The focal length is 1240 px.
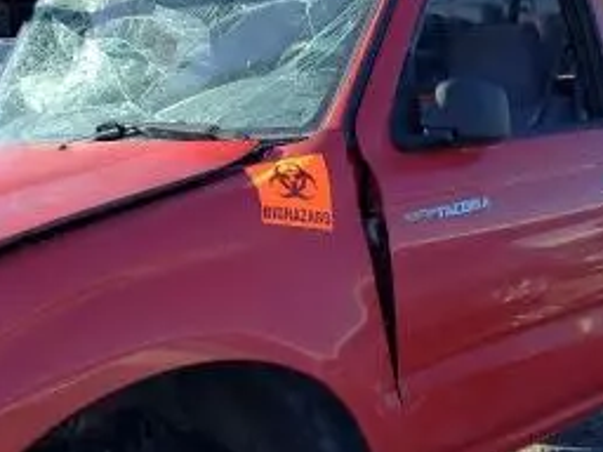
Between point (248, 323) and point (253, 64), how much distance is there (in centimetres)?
92

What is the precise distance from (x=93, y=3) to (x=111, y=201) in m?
1.43

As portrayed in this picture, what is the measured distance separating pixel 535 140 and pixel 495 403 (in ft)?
2.45

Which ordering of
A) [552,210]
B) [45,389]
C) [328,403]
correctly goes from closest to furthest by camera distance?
[45,389] → [328,403] → [552,210]

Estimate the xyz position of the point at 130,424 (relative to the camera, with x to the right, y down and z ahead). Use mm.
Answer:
(-405, 472, 2892)

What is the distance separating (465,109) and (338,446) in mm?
861

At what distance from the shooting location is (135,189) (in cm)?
265

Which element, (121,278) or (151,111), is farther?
(151,111)

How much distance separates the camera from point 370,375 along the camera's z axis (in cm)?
289

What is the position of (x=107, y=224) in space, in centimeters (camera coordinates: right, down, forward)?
(-39, 0, 249)

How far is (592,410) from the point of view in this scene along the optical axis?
12.5ft

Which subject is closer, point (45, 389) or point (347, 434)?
point (45, 389)

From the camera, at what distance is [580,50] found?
3951 mm

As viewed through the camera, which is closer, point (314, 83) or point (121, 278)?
point (121, 278)

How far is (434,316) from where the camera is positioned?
10.0ft

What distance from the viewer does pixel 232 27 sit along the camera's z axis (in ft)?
11.2

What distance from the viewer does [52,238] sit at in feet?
7.93

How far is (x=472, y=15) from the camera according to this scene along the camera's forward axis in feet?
12.1

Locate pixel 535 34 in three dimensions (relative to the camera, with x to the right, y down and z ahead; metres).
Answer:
(0.71, -0.58, 3.87)

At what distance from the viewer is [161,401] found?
2.84 m

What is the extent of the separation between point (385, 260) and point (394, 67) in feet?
1.62

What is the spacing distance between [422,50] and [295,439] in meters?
1.19

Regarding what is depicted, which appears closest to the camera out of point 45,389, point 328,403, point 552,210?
point 45,389
